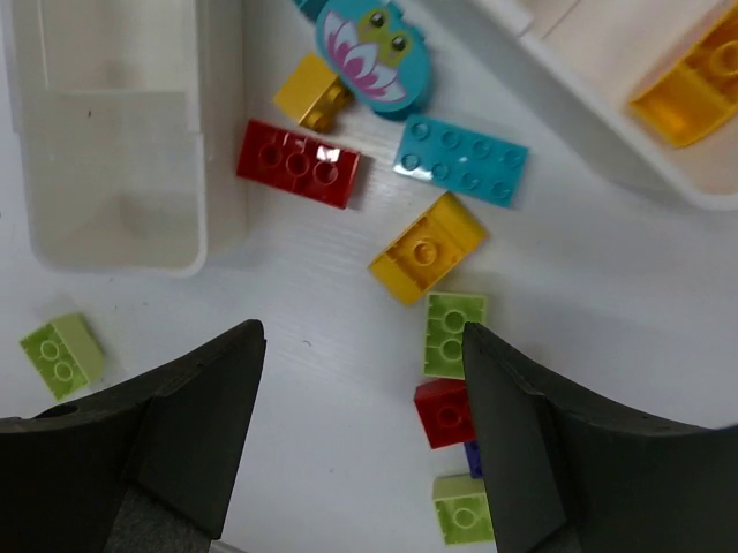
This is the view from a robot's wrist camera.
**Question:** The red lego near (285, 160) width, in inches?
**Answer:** 1.2 in

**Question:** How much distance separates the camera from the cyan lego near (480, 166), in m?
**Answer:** 0.228 m

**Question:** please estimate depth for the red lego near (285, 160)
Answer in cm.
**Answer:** 24.1 cm

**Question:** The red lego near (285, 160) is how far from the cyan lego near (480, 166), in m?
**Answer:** 0.102 m

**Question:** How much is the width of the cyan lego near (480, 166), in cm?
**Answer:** 3.1 cm

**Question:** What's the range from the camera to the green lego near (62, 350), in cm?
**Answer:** 28.6 cm

